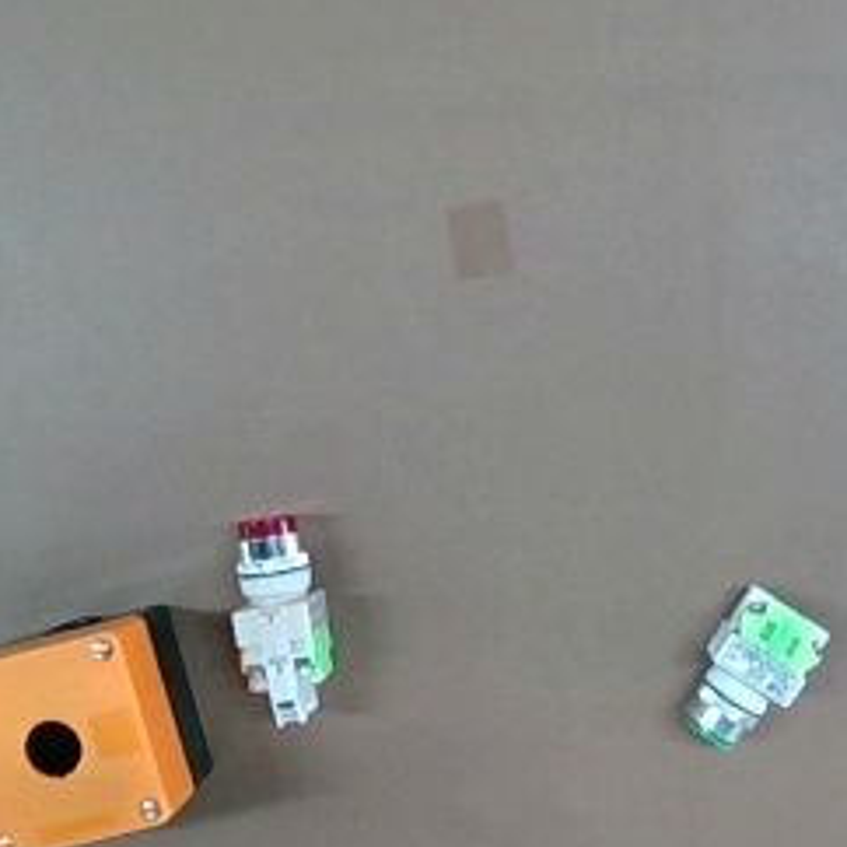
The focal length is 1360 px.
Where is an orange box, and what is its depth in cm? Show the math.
Position in the image: (82, 740)
Edges: (49, 631), (107, 836)
Size in the image = √((107 − 49)² + (836 − 631)²) = 213 px
Physical size ≈ 8.1 cm
Depth = focal length × physical size ÷ size in the image = 1360 × 8.1 ÷ 213 = 51.7 cm
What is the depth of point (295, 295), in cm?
55.7
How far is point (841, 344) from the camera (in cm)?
56.5
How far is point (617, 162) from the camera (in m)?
0.555
